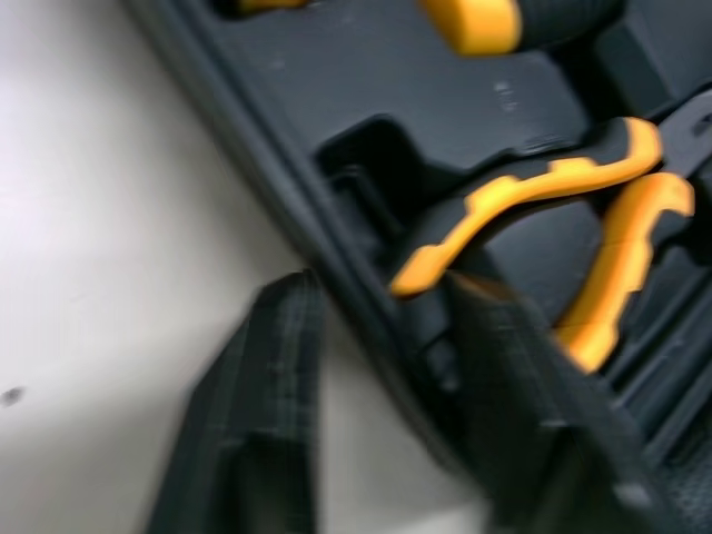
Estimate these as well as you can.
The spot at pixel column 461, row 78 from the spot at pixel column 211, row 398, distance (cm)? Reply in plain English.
That's roughly 9.3 centimeters.

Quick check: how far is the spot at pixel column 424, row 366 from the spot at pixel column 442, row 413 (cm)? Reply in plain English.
About 1.0 centimeters.

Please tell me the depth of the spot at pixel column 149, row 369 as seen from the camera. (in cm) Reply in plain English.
9.9 centimeters.

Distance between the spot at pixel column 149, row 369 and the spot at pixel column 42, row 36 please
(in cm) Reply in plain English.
About 8.1 centimeters, straight-line.

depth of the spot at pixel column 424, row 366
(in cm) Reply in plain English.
9.1 centimeters.

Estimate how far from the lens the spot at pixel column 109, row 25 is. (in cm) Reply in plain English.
Depth: 10.4 centimeters.

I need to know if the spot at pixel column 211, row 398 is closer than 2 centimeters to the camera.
no

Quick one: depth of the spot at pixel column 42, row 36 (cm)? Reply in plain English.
The spot at pixel column 42, row 36 sits about 10.0 centimeters away.

